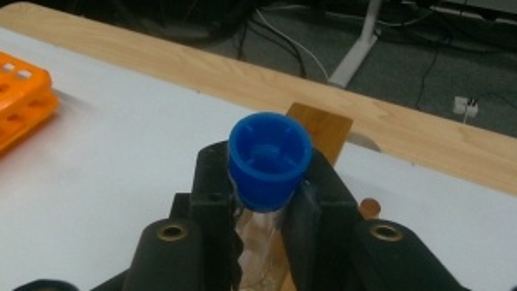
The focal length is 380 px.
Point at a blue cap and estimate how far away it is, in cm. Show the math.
Location: (269, 159)
Endpoints: (243, 202), (286, 116)
Apparent span = √((286 − 243)² + (202 − 116)²) = 96 px
Actual span ≈ 2.2 cm
Distance from the camera = focal length × actual span ÷ apparent span = 380 × 2.2 ÷ 96 = 8.7 cm
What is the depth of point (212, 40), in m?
1.65
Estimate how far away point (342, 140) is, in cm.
19.5
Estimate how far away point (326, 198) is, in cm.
7.6
